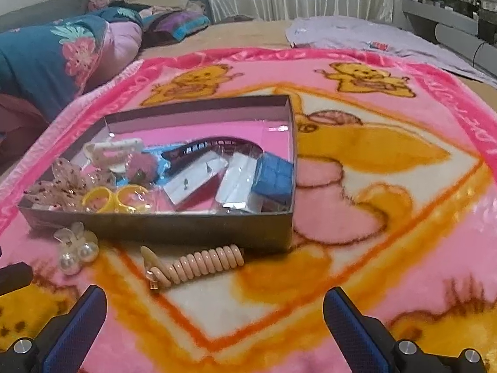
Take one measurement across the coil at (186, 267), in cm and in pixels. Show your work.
Physical size ≈ 7.1 cm
Edges: (144, 268), (238, 267)
Size in the image = √((238 − 144)² + (268 − 267)²) = 94 px
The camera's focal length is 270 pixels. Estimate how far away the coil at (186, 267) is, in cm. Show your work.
Distance = focal length × physical size ÷ size in the image = 270 × 7.1 ÷ 94 = 20.4 cm
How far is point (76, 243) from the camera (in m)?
0.215
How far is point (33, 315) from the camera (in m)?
0.190
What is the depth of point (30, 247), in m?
0.257
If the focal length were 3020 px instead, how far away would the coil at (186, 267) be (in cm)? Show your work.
Distance = focal length × physical size ÷ size in the image = 3020 × 7.1 ÷ 94 = 228.1 cm
